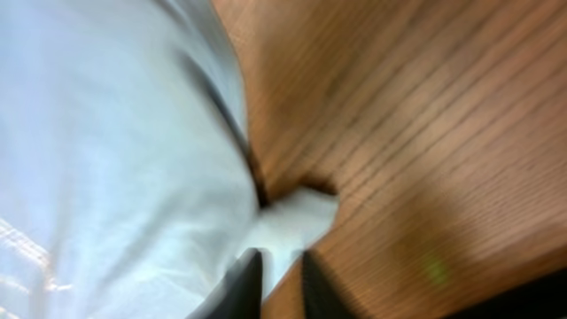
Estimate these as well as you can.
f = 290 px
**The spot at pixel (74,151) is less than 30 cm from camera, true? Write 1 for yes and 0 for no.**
1

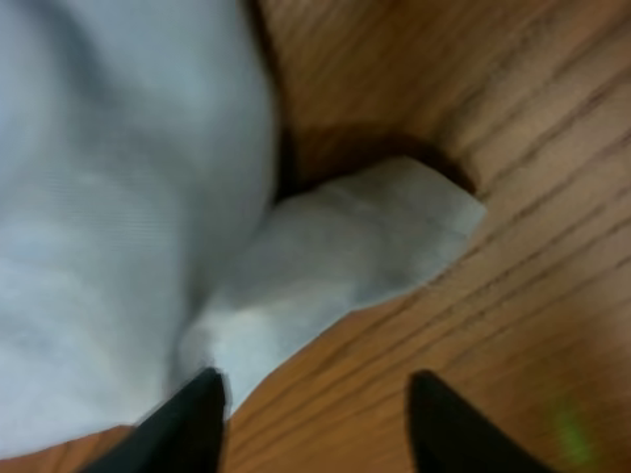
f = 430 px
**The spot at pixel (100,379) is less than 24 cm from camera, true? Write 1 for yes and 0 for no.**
1

